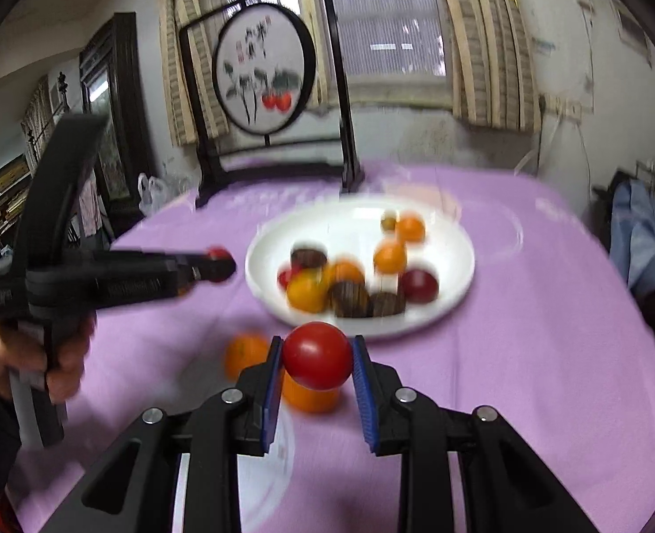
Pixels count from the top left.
the surface at x=326, y=385 ↔ the surface at x=335, y=444 distance: 9 centimetres
farther item, the surface at x=527, y=326 vs the surface at x=335, y=444: the surface at x=527, y=326
farther target (the surface at x=473, y=405, the surface at x=387, y=299): the surface at x=387, y=299
